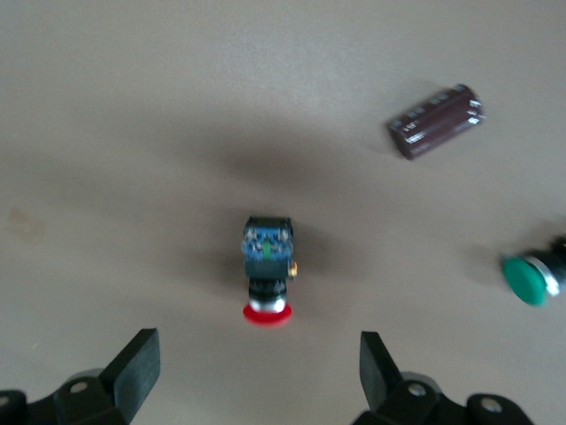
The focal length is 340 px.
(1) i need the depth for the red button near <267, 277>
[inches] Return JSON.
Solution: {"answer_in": 9.8}
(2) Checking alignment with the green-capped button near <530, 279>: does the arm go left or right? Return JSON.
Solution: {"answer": "right"}
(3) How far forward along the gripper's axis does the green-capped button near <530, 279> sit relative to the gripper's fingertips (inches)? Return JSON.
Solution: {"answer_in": 3.4}
